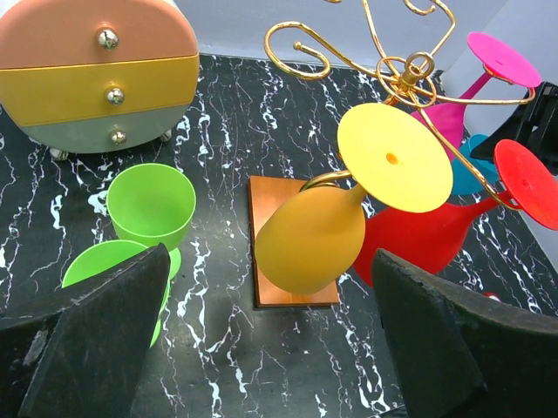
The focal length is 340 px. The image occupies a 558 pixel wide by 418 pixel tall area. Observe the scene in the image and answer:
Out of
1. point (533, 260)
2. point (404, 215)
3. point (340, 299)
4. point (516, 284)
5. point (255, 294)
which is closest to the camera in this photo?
point (404, 215)

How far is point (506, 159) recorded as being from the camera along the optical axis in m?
0.240

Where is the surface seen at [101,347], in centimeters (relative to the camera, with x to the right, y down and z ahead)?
(-4.7, 3.7, 9.2)

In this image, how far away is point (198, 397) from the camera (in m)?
0.401

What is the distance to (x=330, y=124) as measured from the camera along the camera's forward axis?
71.3 cm

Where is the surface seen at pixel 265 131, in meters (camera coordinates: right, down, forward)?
(-0.013, -0.151, 0.648)

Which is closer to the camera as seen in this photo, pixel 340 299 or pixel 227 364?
pixel 227 364

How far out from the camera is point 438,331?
0.089 meters

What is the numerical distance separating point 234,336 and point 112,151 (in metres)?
0.336

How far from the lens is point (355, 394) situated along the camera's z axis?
45.5 cm

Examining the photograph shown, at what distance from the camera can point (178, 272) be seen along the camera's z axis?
0.467 meters

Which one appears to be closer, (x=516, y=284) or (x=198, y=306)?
(x=198, y=306)

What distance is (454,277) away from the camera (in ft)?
1.993

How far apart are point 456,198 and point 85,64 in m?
0.697

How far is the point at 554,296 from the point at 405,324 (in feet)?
2.489

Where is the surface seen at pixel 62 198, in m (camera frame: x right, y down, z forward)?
(-0.292, -0.018, 0.470)

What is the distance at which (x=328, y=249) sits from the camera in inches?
10.24

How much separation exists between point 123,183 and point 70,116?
0.500 feet

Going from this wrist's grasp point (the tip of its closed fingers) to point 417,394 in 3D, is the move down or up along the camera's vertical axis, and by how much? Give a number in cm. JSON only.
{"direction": "down", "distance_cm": 3.6}

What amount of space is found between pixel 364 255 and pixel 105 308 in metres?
0.283

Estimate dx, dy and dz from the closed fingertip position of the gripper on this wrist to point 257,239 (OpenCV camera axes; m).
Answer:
(-0.012, 0.007, 0.172)

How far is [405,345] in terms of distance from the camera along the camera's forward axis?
4.33 inches

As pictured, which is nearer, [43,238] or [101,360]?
[101,360]

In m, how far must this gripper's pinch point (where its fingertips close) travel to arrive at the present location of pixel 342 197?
0.116

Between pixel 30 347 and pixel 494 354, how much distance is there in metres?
0.091

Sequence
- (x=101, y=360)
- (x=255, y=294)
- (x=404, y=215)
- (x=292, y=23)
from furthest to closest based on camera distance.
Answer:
(x=255, y=294), (x=404, y=215), (x=292, y=23), (x=101, y=360)

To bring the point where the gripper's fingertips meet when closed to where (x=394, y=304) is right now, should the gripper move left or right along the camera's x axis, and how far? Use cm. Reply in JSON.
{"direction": "right", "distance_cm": 4.5}
